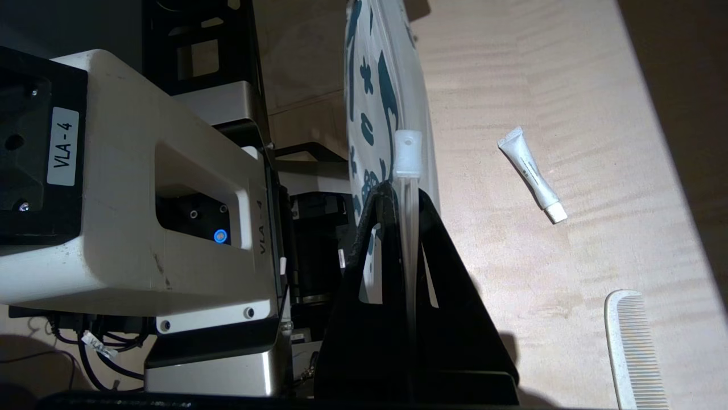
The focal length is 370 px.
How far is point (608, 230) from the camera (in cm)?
25.0
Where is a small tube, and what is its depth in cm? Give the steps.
Position in the image: (531, 174)
Opposite edges: (508, 134), (555, 224)
Apparent size = √((555 - 508)² + (224 - 134)²) = 102 px
True size ≈ 7.3 cm
Depth = focal length · true size / apparent size = 370 · 7.3 / 102 = 26.5 cm
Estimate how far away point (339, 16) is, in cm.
126.4
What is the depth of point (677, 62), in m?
0.266
